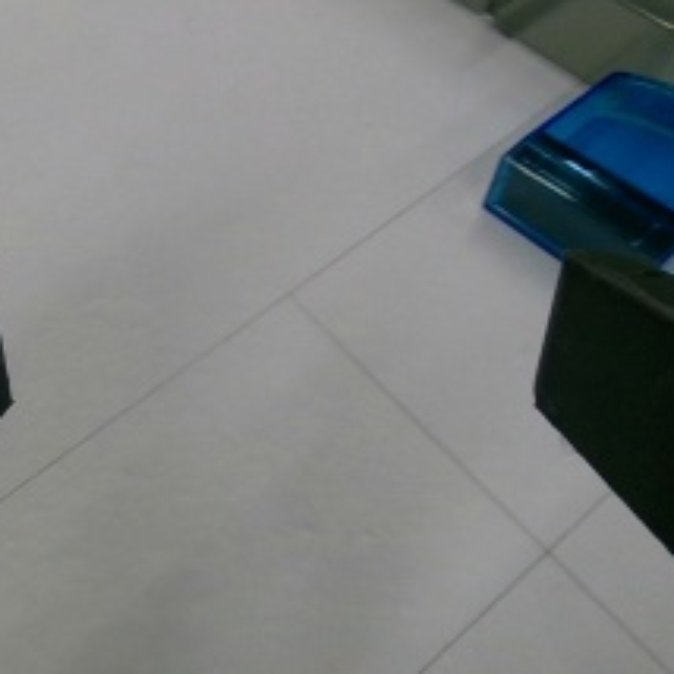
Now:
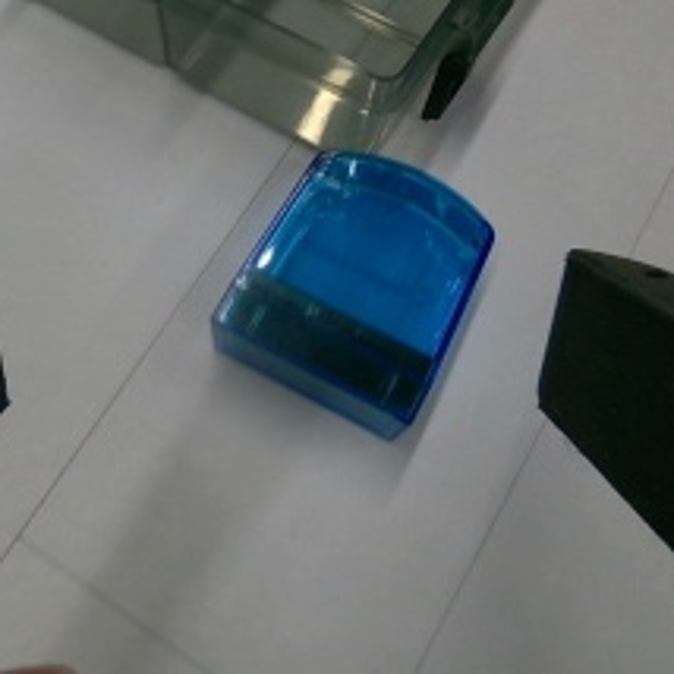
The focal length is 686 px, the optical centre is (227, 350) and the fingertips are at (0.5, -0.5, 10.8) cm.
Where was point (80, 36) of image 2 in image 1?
out of view
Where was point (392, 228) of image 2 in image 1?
[660, 152]
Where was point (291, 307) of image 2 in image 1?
[571, 164]
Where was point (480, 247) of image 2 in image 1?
out of view
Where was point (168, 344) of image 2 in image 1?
[443, 196]
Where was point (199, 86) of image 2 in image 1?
[508, 32]
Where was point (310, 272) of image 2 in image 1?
[593, 147]
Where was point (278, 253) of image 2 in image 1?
[566, 127]
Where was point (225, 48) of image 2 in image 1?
out of view
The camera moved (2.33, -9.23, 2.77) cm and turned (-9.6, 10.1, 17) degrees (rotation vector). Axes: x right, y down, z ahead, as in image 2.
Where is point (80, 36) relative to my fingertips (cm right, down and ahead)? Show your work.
Same point in image 1: out of view, so can't triangulate
Depth ≈ 20.8 cm
Right of the camera = (x - centre x) × depth / focal length = (80 - 227) × 20.8 / 686 = -4.5 cm
Down from the camera = (y - centre y) × depth / focal length = (36 - 350) × 20.8 / 686 = -9.5 cm
From the fingertips = (right, down, depth) - fingertips = (-4.5, -9.5, 20.8) - (0.5, -0.5, 10.8) = (-5.0, -9.0, 10.0) cm
Between the fingers? no
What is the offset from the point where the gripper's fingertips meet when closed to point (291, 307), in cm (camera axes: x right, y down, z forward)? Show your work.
Same point in image 1: (571, 164)
Lens distortion: small
With the camera's turn undone = (571, 164) rotated by (9.6, -10.1, -17) degrees = (366, -27)
Disparity in y = -27 - 307 = -334 px
Pixels from centre = -27 - 350 = -377 px
Depth = (focal length × move down - pixels from centre × move ahead) / disparity = (686 × (-9.23) - (-377) × 2.77) / (-334) = (-6331.78 - (-1044.29)) / (-334) = -5287.49 / (-334) = 15.8 cm
Right of the camera = (x - centre x) × depth / focal length = (291 - 227) × 15.8 / 686 = 1.5 cm
Down from the camera = (y - centre y) × depth / focal length = (307 - 350) × 15.8 / 686 = -1.0 cm
From the fingertips = (right, down, depth) - fingertips = (1.5, -1.0, 15.8) - (0.5, -0.5, 10.8) = (1.0, -0.5, 5.0) cm
Between the fingers? no
